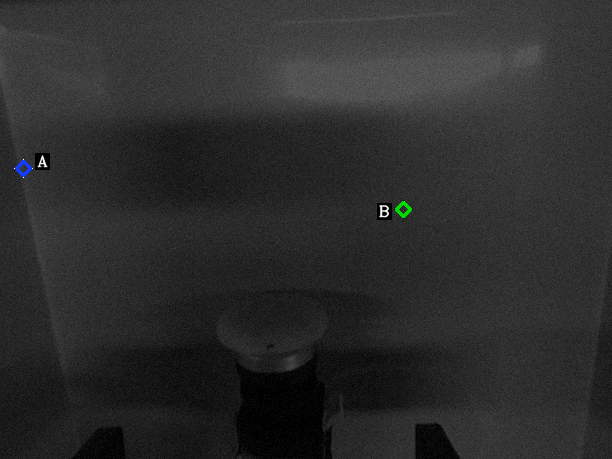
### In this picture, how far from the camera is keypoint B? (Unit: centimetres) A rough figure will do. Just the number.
18

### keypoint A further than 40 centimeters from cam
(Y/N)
N.

